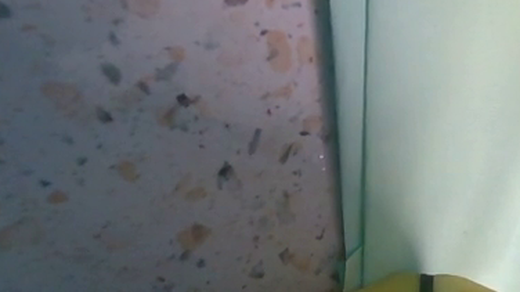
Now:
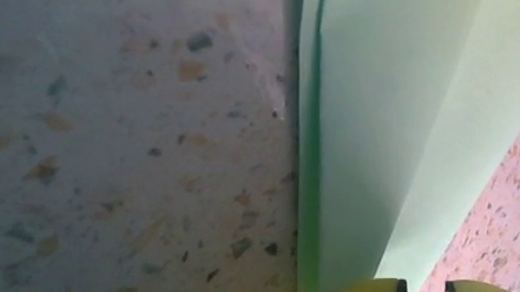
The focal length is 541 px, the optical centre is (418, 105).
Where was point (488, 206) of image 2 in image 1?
out of view
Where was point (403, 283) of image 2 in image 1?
on the gripper
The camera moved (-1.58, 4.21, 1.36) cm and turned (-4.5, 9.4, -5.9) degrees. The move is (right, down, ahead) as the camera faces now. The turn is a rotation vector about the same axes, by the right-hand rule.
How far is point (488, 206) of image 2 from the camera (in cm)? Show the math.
In image 1: out of view, so can't triangulate
Depth: about 12.6 cm
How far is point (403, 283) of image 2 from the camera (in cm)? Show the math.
In image 1: it moves with the camera, so can't triangulate
Depth: about 8.7 cm
